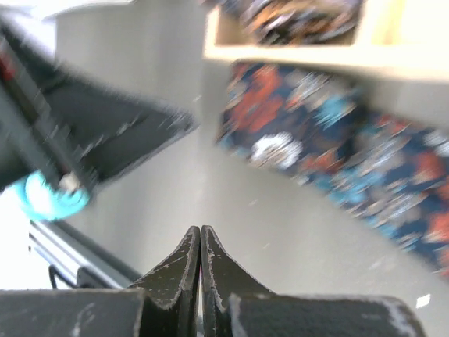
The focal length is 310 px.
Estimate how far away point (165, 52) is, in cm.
33.3
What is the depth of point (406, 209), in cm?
19.9
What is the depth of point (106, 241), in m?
0.441
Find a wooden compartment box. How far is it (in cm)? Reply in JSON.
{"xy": [401, 39], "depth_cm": 19.2}
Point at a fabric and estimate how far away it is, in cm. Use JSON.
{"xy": [384, 167], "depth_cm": 20.7}
